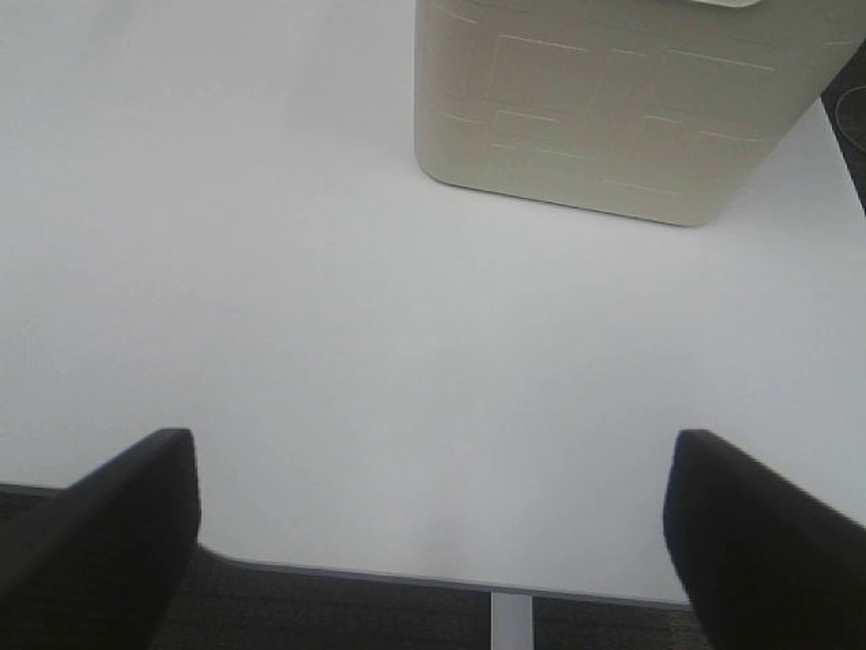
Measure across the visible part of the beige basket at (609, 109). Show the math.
True size ≈ 20.8 cm
Edge pixels: (414, 113), (804, 113)
Size in pixels = 804 - 414 = 390 px
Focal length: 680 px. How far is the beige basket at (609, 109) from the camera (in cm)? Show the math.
Distance from the camera = focal length · true size / size in pixels = 680 · 20.8 / 390 = 36.3 cm
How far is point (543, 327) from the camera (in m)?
0.404
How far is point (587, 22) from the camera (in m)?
0.311
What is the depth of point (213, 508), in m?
0.319
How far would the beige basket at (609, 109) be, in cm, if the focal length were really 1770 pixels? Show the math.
Distance from the camera = focal length · true size / size in pixels = 1770 · 20.8 / 390 = 94.4 cm
